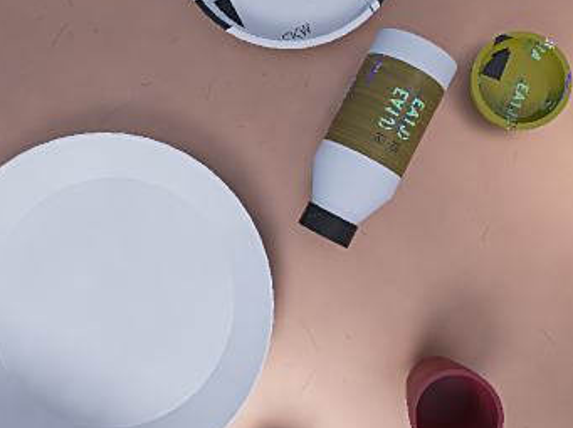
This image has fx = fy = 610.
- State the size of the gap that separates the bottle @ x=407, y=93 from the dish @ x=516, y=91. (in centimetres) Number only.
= 1.1
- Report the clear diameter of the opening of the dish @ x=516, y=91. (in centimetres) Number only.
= 4.8
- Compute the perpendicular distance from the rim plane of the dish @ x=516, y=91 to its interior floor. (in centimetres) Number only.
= 1.3
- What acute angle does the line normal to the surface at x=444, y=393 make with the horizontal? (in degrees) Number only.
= 90
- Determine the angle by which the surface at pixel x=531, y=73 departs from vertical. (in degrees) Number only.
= 90
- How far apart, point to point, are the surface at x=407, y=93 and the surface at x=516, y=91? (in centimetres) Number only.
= 8.2
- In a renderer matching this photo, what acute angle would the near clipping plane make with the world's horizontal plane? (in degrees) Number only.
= 3
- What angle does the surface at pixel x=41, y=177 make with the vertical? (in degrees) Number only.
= 50
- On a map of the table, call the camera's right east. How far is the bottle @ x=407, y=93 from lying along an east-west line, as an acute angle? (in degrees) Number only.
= 63
